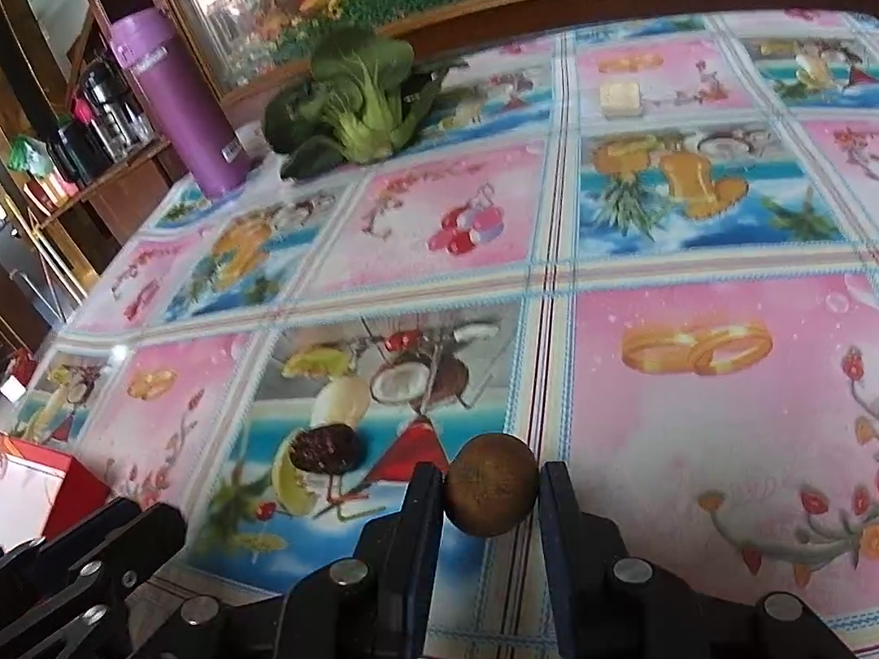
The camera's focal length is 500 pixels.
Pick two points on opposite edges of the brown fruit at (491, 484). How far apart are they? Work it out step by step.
Physical size ≈ 2.6 cm
Edge pixels: (491, 433), (491, 536)
Size in the image = 536 − 433 = 103 px
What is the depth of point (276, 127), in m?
0.316
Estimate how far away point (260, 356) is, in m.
0.233
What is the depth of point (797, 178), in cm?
21.2
